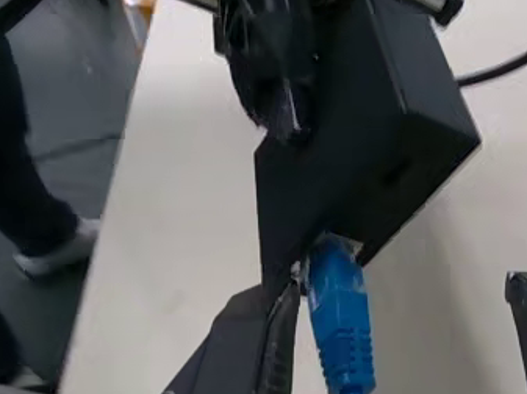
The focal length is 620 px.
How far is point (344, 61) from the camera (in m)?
0.134
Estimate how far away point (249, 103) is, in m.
0.154
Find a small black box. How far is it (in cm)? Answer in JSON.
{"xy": [397, 130], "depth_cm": 11.5}
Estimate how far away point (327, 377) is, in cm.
11.0
